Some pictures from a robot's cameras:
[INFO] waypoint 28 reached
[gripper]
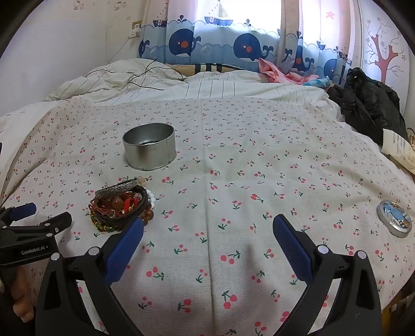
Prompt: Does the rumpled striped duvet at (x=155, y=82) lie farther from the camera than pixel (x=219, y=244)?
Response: Yes.

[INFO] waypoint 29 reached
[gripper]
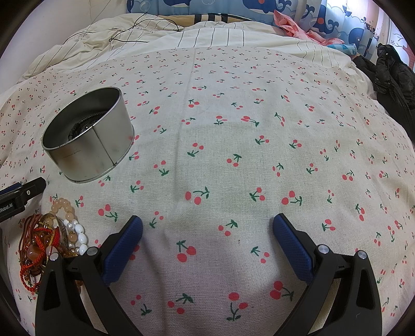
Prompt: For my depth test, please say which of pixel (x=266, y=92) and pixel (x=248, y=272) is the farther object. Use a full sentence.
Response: Depth comparison of pixel (x=266, y=92) and pixel (x=248, y=272): the farther is pixel (x=266, y=92).

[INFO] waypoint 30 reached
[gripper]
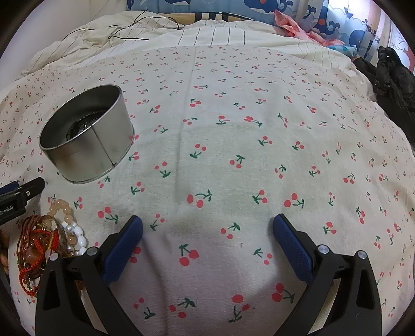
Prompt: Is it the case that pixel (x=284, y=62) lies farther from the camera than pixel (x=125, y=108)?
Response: Yes.

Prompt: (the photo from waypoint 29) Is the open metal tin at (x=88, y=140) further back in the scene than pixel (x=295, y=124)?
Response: No.

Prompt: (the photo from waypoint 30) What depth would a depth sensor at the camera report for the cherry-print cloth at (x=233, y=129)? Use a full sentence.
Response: The z-distance from the camera to the cherry-print cloth at (x=233, y=129) is 140 mm.

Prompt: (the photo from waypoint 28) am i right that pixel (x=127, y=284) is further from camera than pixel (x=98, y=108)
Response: No.

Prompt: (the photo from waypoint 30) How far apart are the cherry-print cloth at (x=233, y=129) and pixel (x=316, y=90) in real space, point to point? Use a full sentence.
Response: Measured in 3D, the distance from the cherry-print cloth at (x=233, y=129) to pixel (x=316, y=90) is 218 mm.

